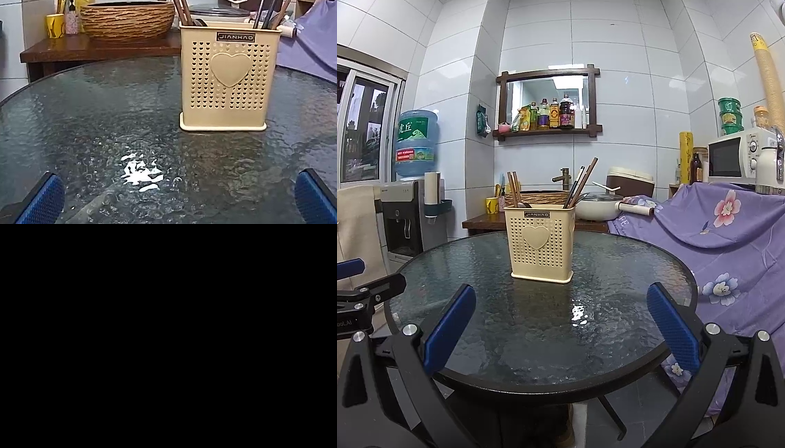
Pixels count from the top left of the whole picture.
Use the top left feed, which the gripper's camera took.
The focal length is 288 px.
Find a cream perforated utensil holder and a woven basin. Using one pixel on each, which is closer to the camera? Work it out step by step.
Cream perforated utensil holder: at (227, 77), depth ≈ 39.8 cm
Woven basin: at (126, 18), depth ≈ 97.5 cm
Depths: 39.8 < 97.5
Closer to the camera: cream perforated utensil holder
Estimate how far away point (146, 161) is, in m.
0.353
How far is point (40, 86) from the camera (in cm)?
60.2
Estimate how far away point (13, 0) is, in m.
0.918
